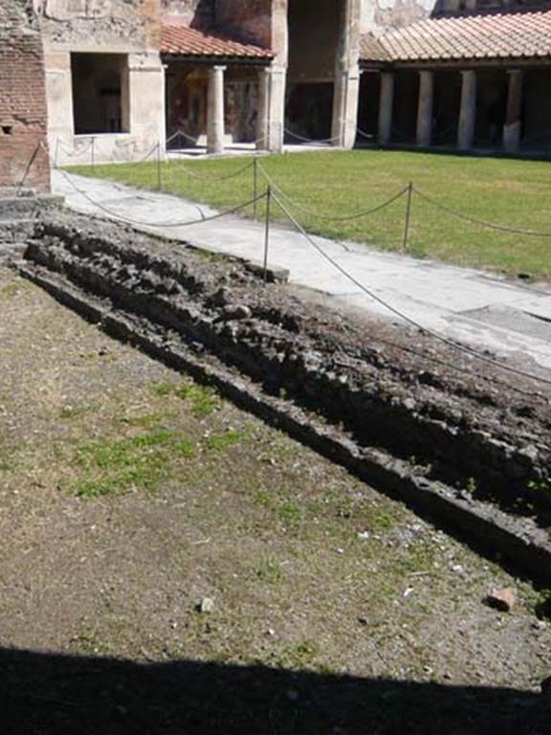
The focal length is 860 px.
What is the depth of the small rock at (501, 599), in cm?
393.4
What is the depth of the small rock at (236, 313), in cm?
722.3
